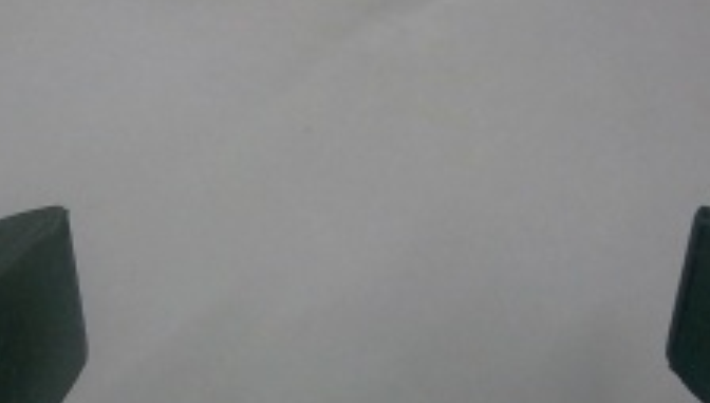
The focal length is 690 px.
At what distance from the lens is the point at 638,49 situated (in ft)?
0.709

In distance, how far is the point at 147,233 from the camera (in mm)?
182

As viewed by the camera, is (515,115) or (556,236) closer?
(556,236)

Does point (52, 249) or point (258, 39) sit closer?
point (52, 249)

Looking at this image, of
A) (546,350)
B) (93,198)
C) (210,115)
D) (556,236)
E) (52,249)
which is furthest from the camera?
(210,115)

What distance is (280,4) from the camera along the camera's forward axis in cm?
26.0

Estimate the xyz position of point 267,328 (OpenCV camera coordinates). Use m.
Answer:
(-0.020, 0.029, 0.156)

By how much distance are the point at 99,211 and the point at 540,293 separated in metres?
0.119

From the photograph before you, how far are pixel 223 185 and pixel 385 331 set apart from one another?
2.68 inches

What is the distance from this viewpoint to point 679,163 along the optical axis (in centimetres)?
18.0

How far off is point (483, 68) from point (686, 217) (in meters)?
0.078

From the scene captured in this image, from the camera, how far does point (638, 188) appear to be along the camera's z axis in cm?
17.5

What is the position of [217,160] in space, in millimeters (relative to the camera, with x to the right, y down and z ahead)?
(-40, -12, 200)

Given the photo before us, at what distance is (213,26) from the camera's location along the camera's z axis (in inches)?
10.03

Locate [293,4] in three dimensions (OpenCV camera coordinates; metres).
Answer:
(-0.023, -0.072, 0.259)

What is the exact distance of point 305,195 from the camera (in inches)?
7.32

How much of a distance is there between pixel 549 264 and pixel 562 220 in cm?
1.5

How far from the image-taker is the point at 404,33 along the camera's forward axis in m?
0.236

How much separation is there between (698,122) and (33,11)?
247mm

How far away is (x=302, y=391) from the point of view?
143 millimetres

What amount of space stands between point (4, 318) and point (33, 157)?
0.148 m

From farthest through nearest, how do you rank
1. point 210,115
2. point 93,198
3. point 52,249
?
point 210,115 → point 93,198 → point 52,249

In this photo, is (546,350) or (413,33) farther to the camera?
(413,33)
